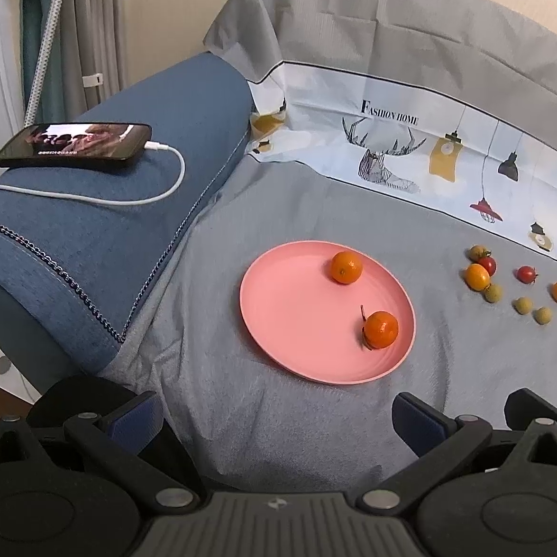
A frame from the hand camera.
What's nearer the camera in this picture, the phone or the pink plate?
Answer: That would be the phone.
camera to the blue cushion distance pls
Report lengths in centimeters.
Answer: Estimated at 25.5 cm.
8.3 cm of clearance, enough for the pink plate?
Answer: No.
